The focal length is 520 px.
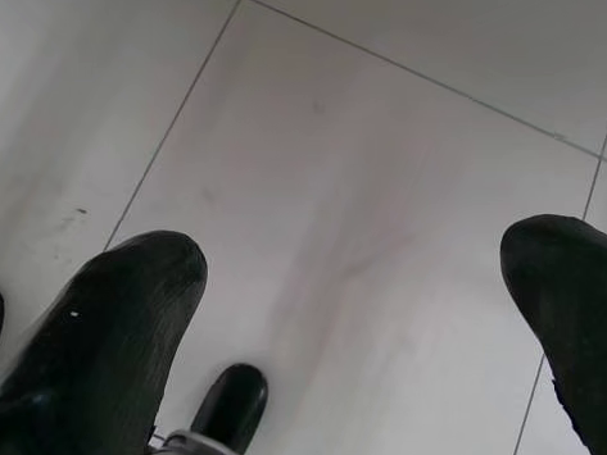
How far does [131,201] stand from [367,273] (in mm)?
308

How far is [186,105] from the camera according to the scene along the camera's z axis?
682 millimetres

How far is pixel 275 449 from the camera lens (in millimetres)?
617

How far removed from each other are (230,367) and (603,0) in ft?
2.68

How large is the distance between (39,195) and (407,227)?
462 mm

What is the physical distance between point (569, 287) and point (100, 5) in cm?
83.7

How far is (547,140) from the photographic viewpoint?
75.5cm

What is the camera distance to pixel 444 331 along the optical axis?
2.179 ft

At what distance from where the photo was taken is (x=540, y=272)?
8.8 cm

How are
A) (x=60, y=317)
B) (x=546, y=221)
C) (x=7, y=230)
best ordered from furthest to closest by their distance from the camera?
(x=7, y=230)
(x=546, y=221)
(x=60, y=317)

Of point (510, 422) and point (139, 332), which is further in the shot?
point (510, 422)

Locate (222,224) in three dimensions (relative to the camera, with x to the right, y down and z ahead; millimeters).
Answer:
(-101, -4, 648)

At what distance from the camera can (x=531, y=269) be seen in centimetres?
9.1

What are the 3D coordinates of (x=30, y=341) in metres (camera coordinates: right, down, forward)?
(-0.032, 0.013, 0.062)

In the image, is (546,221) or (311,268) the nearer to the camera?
(546,221)

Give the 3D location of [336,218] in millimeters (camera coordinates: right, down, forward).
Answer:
(43, -13, 669)

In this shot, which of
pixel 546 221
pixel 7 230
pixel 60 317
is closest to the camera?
pixel 60 317

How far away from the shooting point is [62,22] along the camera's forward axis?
750mm

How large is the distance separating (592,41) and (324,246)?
1.829 feet

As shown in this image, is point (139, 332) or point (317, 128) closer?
point (139, 332)

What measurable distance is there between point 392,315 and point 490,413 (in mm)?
170

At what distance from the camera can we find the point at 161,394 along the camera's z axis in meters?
0.09

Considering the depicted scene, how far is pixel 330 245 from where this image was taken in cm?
66.1
